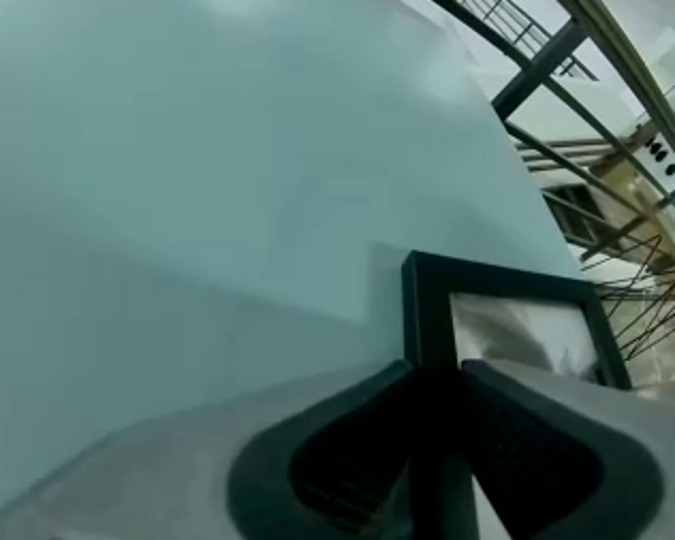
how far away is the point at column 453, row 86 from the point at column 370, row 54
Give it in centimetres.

About 12.0 centimetres, straight-line.

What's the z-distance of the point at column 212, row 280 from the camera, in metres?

I'd estimate 0.108 metres.

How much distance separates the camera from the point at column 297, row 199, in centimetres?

It's about 13.8 centimetres away.

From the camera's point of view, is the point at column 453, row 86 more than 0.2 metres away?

yes

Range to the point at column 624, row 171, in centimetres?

Somewhere near 295.3 centimetres.

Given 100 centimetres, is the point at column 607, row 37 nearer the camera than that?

yes

